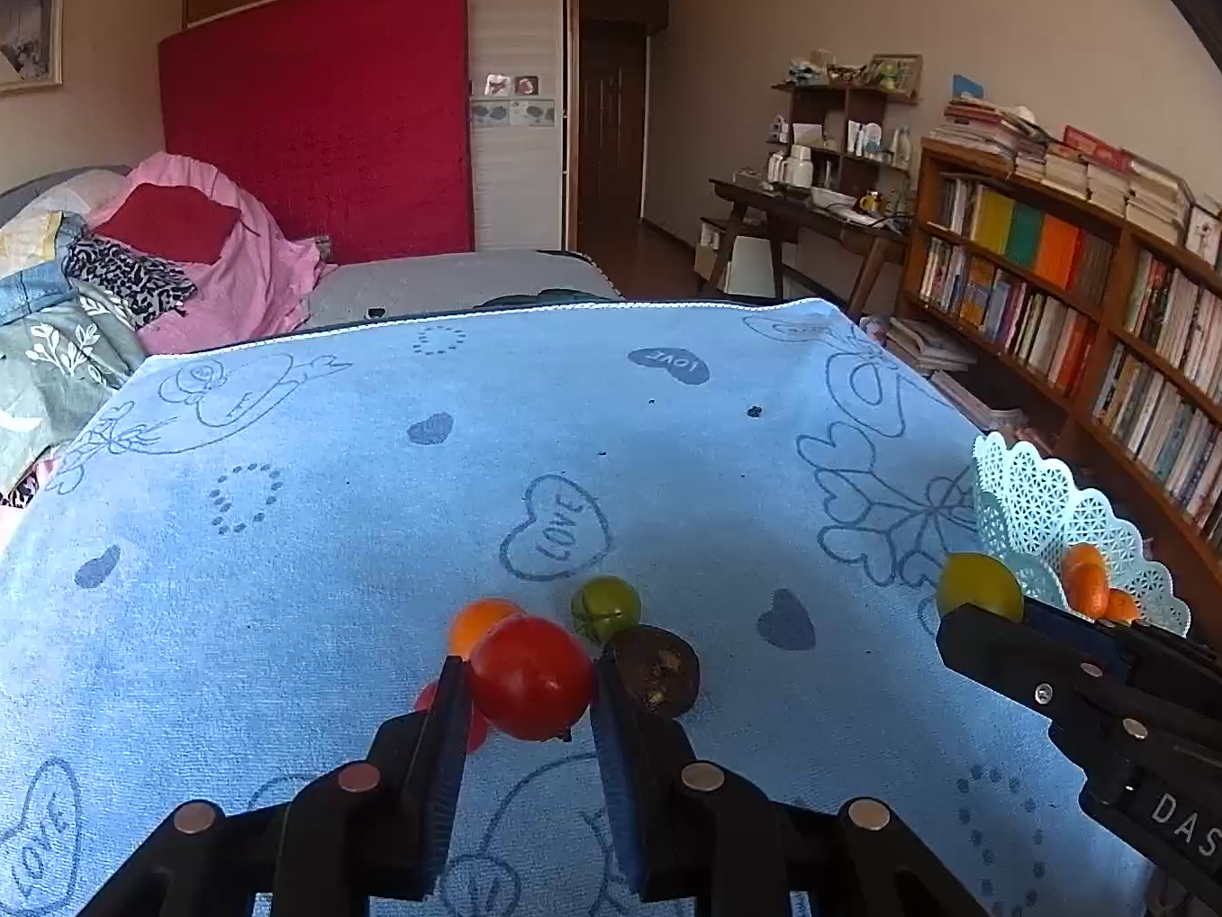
### Scanning the photo from left to right, which object comes up first: the orange fruit at [468, 621] or the dark brown round fruit at [658, 666]?
the orange fruit

### Rotate the picture 90 degrees anticlockwise: which edge, top or bottom, is the blue cloth at [238, 576] now closer to?
bottom

### With focus locked on the orange fruit at [468, 621], does the small red tomato at [528, 674] sit behind the focus or in front of the focus?
in front of the focus

